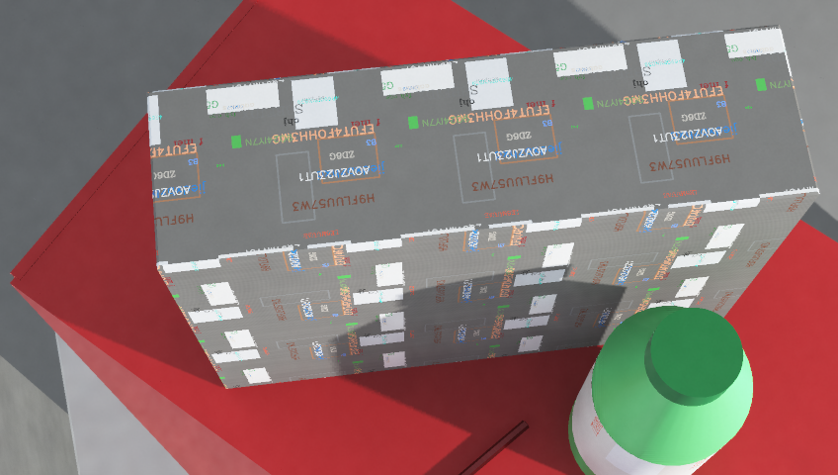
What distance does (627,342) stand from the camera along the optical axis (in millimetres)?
464

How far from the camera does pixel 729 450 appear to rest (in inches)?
21.84

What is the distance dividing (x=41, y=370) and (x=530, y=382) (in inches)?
50.19

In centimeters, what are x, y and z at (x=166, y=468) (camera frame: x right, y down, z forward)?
(-20.0, 18.3, 106.3)

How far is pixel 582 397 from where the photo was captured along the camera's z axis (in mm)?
511

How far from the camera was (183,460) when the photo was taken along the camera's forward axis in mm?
914

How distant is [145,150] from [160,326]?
0.269 ft

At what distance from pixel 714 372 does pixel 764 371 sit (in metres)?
0.14

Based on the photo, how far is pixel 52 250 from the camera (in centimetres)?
58.3

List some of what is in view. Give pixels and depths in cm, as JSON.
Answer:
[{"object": "bottle", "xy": [661, 395], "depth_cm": 44.6}]

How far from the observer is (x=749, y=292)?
0.58 metres

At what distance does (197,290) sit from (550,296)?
133 mm

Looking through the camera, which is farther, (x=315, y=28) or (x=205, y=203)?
(x=315, y=28)

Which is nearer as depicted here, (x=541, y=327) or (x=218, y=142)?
(x=218, y=142)

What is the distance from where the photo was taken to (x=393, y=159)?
42.2 centimetres

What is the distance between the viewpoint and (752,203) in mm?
420

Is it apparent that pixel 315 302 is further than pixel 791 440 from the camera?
No

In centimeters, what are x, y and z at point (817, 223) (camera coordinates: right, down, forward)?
(53.2, -1.9, 178.9)
